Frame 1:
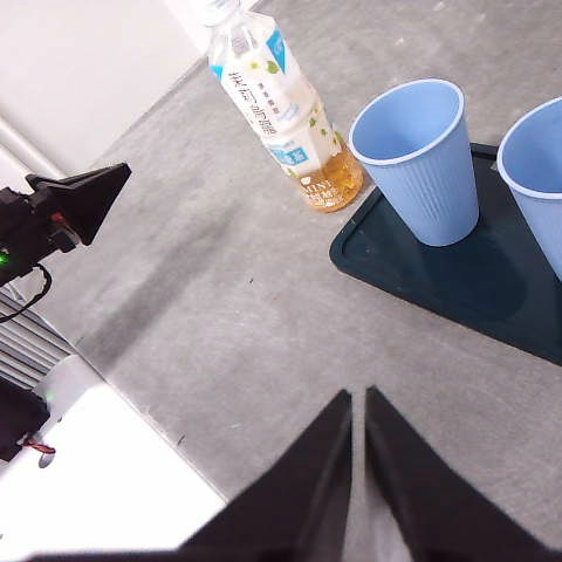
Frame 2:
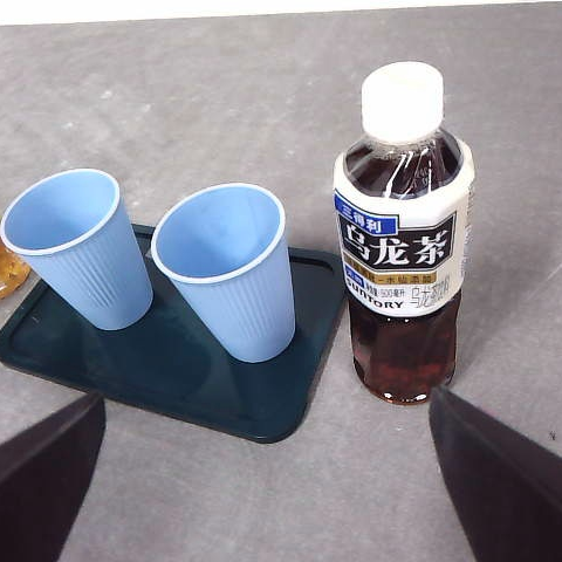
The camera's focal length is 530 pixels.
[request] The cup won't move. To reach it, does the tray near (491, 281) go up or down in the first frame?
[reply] up
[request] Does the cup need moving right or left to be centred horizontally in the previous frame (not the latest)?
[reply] left
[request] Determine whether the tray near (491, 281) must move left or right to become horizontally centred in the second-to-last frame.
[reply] left
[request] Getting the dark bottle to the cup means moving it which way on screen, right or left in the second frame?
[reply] left
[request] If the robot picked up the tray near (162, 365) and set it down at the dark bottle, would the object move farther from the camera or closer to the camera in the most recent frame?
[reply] closer
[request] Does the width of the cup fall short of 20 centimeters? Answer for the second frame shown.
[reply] yes
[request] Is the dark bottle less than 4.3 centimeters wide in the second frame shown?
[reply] no
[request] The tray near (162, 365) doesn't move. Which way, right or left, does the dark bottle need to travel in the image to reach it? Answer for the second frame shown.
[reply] left
